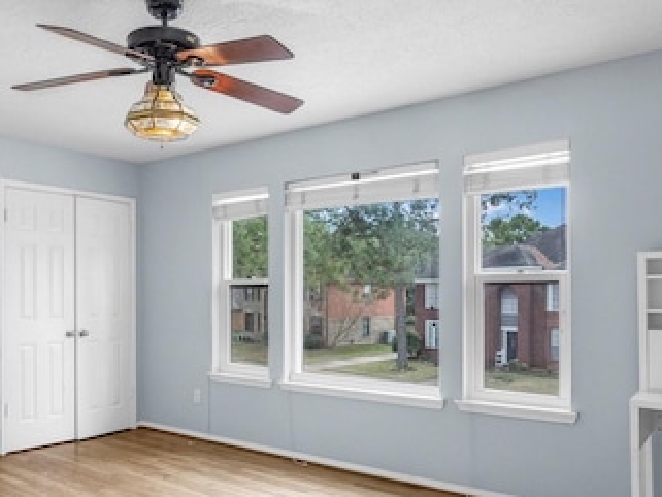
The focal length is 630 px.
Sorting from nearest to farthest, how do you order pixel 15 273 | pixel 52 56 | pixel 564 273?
pixel 52 56 < pixel 564 273 < pixel 15 273

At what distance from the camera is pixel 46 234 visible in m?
5.21

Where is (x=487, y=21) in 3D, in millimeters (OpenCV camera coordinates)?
(724, -1083, 3312)

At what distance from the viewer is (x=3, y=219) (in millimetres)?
4872

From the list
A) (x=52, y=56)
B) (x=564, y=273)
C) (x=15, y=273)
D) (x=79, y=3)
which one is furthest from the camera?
(x=15, y=273)

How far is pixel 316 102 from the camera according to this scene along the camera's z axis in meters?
4.42

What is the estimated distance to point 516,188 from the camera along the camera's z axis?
13.9ft

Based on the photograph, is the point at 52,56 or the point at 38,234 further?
the point at 38,234

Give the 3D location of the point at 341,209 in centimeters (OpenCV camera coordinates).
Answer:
(5, -29, 504)

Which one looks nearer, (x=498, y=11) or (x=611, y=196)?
(x=498, y=11)

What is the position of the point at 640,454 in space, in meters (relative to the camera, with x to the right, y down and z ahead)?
(1.42, 0.98, 3.16)

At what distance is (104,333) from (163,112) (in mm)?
3678

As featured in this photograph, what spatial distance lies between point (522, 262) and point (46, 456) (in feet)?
12.7

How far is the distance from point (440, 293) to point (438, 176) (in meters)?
0.79

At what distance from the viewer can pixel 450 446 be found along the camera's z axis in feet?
14.0

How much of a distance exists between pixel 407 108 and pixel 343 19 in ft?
5.00

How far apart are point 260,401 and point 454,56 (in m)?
3.02

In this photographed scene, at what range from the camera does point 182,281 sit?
5.78m

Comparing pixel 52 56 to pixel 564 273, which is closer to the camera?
pixel 52 56

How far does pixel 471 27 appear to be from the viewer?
337cm

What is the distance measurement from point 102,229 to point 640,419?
4498 millimetres

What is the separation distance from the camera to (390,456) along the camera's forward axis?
4503 millimetres

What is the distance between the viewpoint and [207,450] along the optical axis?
5.15m
